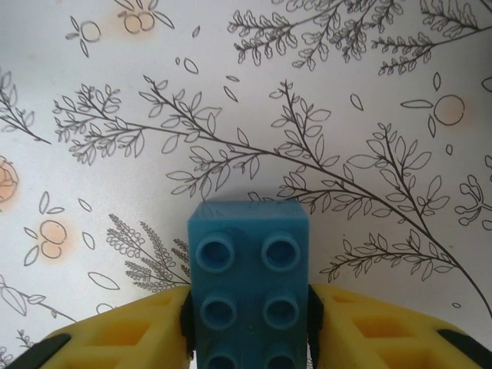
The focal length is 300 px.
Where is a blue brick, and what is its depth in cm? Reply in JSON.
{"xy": [250, 262], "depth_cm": 8.0}
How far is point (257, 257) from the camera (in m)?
0.08
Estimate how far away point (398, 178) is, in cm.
9.3
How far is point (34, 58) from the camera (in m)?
0.09
